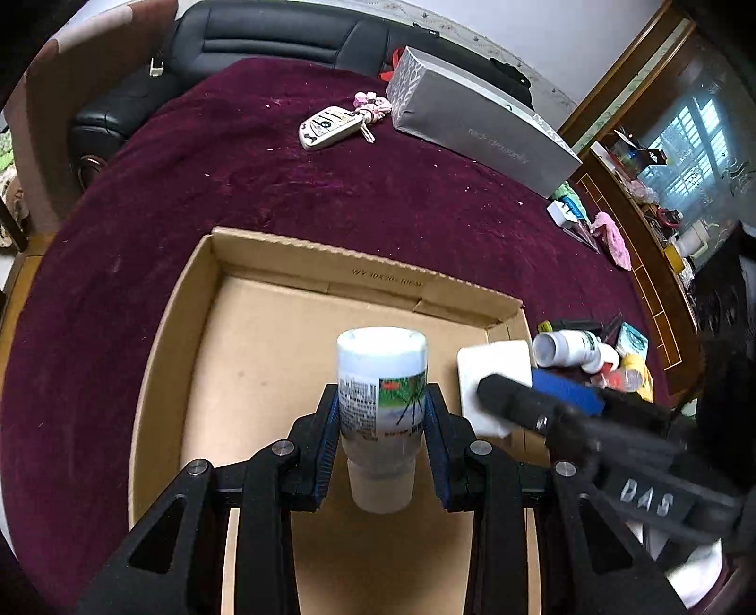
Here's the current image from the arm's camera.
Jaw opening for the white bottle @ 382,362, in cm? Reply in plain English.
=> The white bottle @ 382,362 has a width of 2.9 centimeters.
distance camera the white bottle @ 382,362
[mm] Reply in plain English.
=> The z-distance from the camera to the white bottle @ 382,362 is 90 millimeters.
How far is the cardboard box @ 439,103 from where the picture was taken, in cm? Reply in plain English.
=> The cardboard box @ 439,103 has a depth from the camera of 27.8 centimeters.
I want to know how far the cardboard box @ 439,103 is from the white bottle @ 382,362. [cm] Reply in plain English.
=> The estimated distance from the white bottle @ 382,362 to the cardboard box @ 439,103 is 34.1 centimeters.
